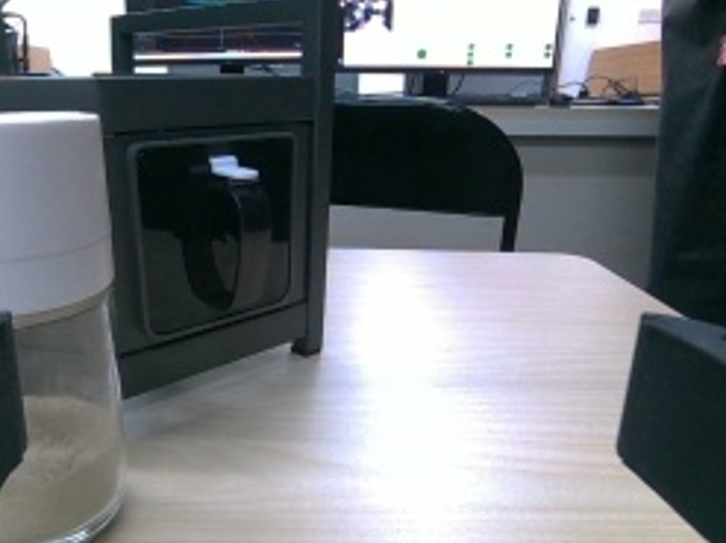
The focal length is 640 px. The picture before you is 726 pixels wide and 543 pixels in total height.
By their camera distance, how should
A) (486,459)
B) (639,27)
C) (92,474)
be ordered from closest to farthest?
(92,474), (486,459), (639,27)

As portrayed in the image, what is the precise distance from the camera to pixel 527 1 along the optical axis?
1.832m

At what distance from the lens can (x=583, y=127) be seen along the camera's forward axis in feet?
5.502

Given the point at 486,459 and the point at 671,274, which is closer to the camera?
the point at 486,459

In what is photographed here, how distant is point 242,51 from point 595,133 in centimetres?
99.4

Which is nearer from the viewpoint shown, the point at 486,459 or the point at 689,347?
the point at 689,347

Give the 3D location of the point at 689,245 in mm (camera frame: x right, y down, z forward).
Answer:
(624, -50, 1359)

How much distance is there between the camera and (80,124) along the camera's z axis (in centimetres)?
14.6

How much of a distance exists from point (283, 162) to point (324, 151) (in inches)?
1.02

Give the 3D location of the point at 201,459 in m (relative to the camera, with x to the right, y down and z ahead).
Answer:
(-0.057, 0.066, 0.217)

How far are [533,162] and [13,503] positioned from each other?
5.482 ft

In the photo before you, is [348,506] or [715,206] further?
[715,206]

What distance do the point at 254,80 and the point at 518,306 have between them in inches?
9.38

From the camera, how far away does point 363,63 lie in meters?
1.876

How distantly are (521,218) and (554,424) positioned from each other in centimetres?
153.3

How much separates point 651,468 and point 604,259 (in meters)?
1.761

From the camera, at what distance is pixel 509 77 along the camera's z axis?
195.1 centimetres

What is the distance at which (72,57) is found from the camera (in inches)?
119.47

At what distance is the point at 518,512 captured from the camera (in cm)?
20.2

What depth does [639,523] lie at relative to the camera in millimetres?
203

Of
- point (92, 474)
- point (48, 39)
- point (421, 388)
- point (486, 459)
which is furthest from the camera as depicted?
point (48, 39)

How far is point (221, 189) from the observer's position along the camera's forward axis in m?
0.227

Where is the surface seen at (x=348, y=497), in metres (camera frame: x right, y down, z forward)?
(-0.005, 0.072, 0.202)
